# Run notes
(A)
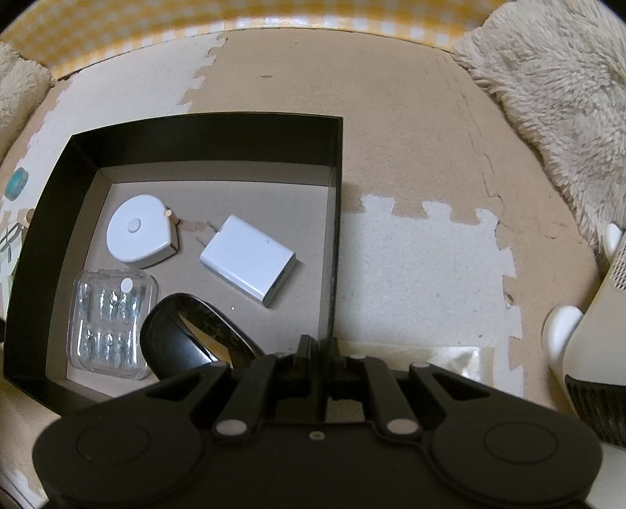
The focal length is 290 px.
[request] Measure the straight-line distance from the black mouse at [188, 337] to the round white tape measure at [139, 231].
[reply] 3.4in
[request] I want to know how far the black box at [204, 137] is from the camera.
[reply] 6.2in
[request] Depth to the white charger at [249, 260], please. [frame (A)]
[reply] 6.2in
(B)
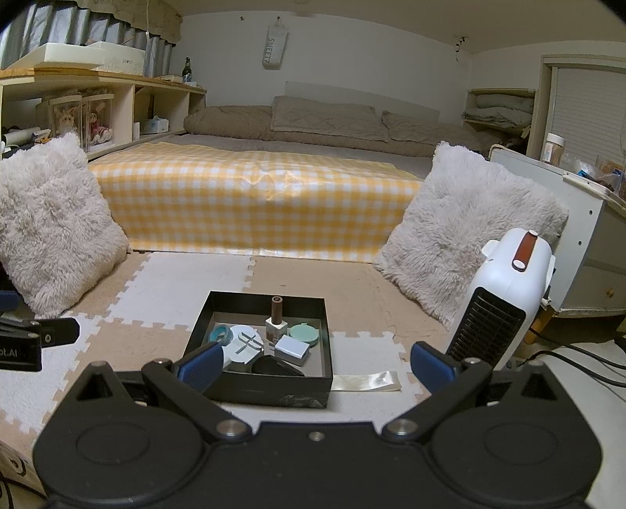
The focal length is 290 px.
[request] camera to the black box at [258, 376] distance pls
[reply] 13.0in
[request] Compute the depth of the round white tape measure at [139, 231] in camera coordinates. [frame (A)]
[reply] 6.6in
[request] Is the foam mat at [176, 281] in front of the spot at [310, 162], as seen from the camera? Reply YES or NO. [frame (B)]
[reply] YES
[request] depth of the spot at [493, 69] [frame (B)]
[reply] 55.7in
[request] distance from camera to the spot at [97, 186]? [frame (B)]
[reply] 21.2in
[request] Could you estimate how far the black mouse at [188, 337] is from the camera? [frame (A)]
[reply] 5.4in
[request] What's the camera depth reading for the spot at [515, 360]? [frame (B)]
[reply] 17.5in
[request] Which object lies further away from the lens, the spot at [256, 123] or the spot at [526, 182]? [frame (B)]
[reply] the spot at [256, 123]
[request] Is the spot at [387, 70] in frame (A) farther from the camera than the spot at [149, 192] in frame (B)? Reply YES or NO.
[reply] NO
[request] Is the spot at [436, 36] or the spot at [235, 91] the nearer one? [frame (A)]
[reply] the spot at [235, 91]
